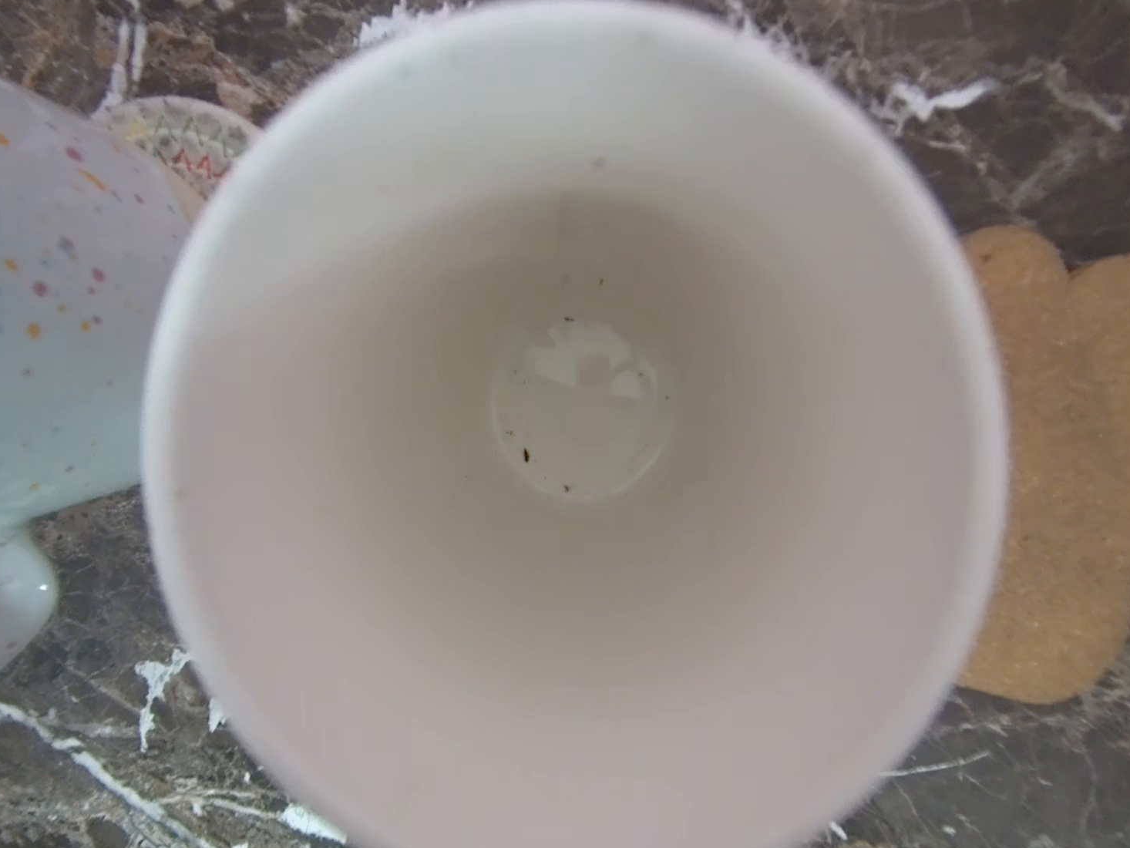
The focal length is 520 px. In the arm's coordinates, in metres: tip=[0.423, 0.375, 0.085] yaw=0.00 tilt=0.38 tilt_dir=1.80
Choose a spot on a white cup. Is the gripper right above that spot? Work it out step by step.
White cup: pixel (1, 227)
Spot straight below the gripper: (570, 573)
Offset right in the picture: about -0.084 m
Offset up in the picture: about 0.081 m
Picture right, in the arm's axes = (cos(yaw), sin(yaw)) = (cos(0.00), sin(0.00)) = (1.000, 0.000)
Picture up, in the arm's axes = (-sin(yaw), cos(yaw)) = (0.000, 1.000)
Move = offset right * picture right + offset up * picture up = -0.084 * (1.000, 0.000) + 0.081 * (0.000, 1.000) = (-0.084, 0.081) m
Goal = tip + move = (0.423, 0.375) + (-0.084, 0.081) = (0.339, 0.456) m
Length of the move = sqrt((-0.084)^2 + 0.081^2) = 0.117 m
Lined up (within 0.02 m)? 0.117 >= 0.02, so no
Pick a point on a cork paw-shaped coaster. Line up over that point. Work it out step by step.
Cork paw-shaped coaster: pixel (1127, 446)
Spot straight below the gripper: (570, 573)
Offset right in the picture: about 0.154 m
Offset up in the picture: about 0.041 m
Picture right, in the arm's axes = (cos(yaw), sin(yaw)) = (cos(0.00), sin(0.00)) = (1.000, 0.000)
Picture up, in the arm's axes = (-sin(yaw), cos(yaw)) = (0.000, 1.000)
Move = offset right * picture right + offset up * picture up = 0.154 * (1.000, 0.000) + 0.041 * (0.000, 1.000) = (0.154, 0.041) m
Goal = tip + move = (0.423, 0.375) + (0.154, 0.041) = (0.577, 0.416) m
Length of the move = sqrt(0.154^2 + 0.041^2) = 0.159 m
Lined up before the move (within 0.02 m)? 0.159 >= 0.02, so no
